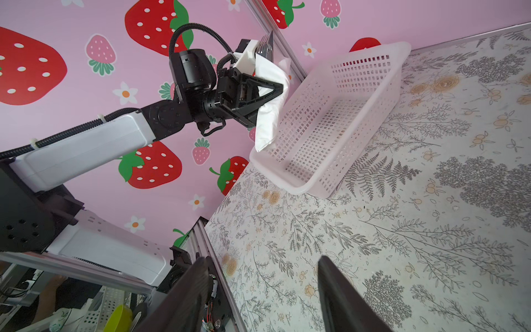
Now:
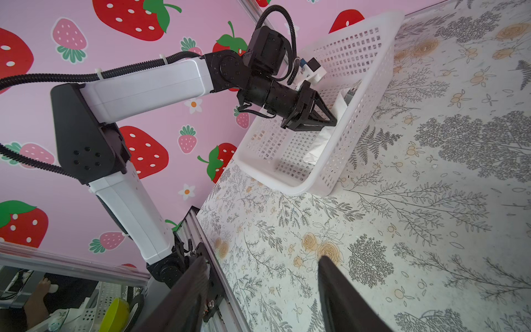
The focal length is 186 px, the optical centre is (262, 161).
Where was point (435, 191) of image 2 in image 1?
[456, 235]
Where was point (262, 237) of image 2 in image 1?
[272, 259]
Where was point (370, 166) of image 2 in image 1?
[387, 199]
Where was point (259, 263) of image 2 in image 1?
[268, 286]
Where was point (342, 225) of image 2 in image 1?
[357, 258]
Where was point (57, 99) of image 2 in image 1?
moved
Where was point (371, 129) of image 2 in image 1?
[389, 160]
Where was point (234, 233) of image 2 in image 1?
[243, 251]
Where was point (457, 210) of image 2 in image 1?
[480, 259]
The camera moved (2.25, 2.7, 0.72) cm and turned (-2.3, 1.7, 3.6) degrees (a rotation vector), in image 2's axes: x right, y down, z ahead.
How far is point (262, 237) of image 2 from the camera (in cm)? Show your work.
In image 1: (272, 259)
Lens distortion: small, but non-square pixels can throw off triangulation
Depth ≈ 41.3 cm
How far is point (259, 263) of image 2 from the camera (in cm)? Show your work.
In image 1: (268, 286)
Lens distortion: small, but non-square pixels can throw off triangulation
Depth ≈ 38.5 cm
